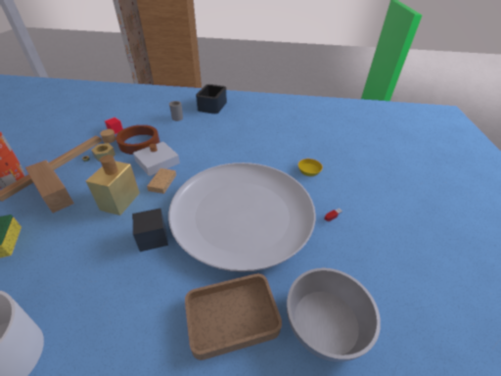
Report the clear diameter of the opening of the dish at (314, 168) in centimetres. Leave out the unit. 5
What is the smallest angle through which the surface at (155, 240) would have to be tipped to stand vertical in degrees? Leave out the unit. 0
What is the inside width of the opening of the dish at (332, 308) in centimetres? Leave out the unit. 10
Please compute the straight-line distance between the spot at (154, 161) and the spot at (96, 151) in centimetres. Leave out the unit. 14
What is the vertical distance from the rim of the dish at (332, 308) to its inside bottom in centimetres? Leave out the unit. 4
